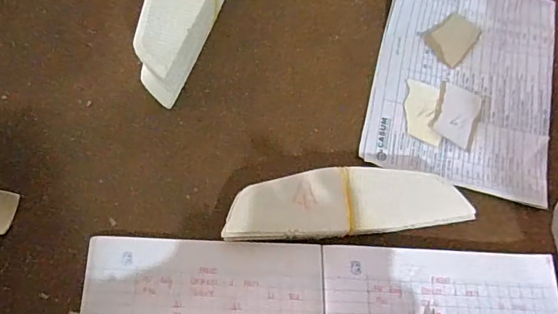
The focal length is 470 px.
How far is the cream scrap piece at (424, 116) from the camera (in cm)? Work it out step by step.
Edge pixels: (421, 82), (423, 142)
Physical size ≈ 5.1 cm
Size in the image = √((423 - 421)² + (142 - 82)²) = 60 px
Distance from the camera = focal length × physical size / size in the image = 470 × 5.1 / 60 = 40.0 cm
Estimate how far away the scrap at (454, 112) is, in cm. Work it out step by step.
Edge pixels: (465, 89), (449, 141)
Physical size ≈ 4.7 cm
Size in the image = √((465 - 449)² + (141 - 89)²) = 54 px
Distance from the camera = focal length × physical size / size in the image = 470 × 4.7 / 54 = 40.9 cm
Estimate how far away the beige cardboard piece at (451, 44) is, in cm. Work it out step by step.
Edge pixels: (437, 60), (478, 26)
Physical size ≈ 4.8 cm
Size in the image = √((478 - 437)² + (60 - 26)²) = 53 px
Distance from the camera = focal length × physical size / size in the image = 470 × 4.8 / 53 = 42.6 cm
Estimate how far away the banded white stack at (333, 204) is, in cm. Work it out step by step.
Edge pixels: (222, 227), (475, 208)
Physical size ≈ 19.3 cm
Size in the image = √((475 - 222)² + (227 - 208)²) = 254 px
Distance from the camera = focal length × physical size / size in the image = 470 × 19.3 / 254 = 35.7 cm
